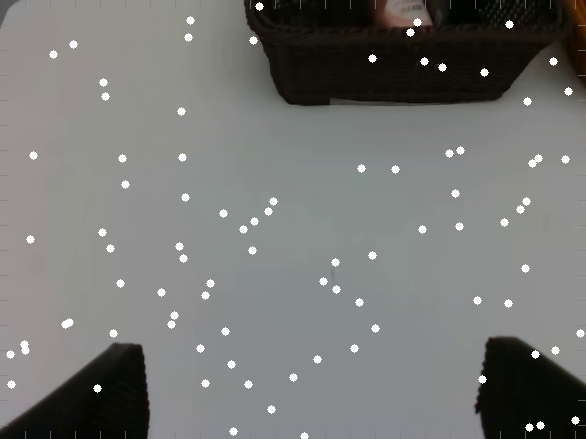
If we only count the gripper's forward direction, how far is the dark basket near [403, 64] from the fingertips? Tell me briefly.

Roughly 0.438m ahead of the tips.

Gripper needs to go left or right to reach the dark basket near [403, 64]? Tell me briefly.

The dark basket near [403, 64]? right.

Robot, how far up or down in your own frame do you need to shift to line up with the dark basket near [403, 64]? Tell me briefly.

Target offset 0.008m up.

